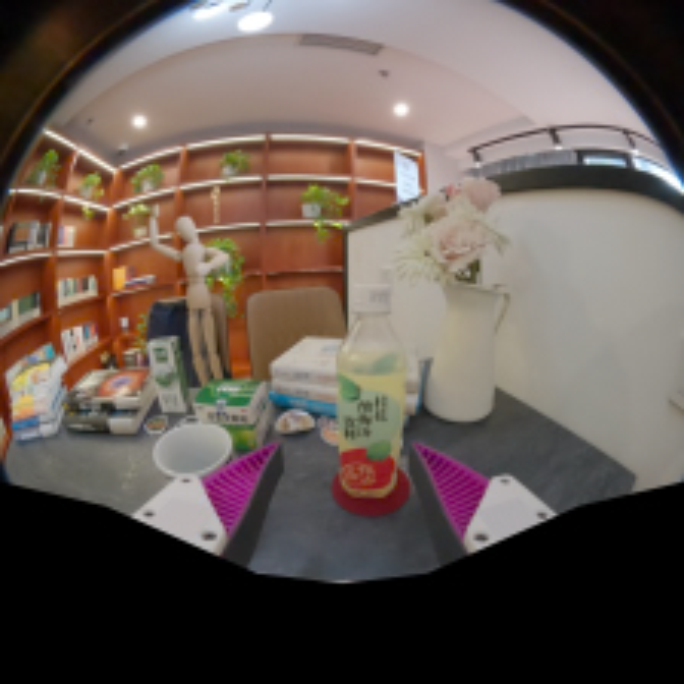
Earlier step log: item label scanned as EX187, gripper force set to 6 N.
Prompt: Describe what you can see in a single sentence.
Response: A gripper with two jaws faces a drink bottle on a table that also holds a bowl-like cup, cartons, packs, books, a jointed mannequin and a pitcher of flowers, with tall shelves of books and plants behind.

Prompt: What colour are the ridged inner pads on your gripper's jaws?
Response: The ridged pads are purple-magenta.

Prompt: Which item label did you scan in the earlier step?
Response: The item label scanned was EX187.

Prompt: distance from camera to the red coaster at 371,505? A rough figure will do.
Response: about 9 inches

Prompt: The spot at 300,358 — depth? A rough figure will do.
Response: about 17 inches

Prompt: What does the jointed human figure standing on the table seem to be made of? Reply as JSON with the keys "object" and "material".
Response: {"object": "jointed human figure", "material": "wood"}

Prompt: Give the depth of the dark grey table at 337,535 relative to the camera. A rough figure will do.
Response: about 8 inches

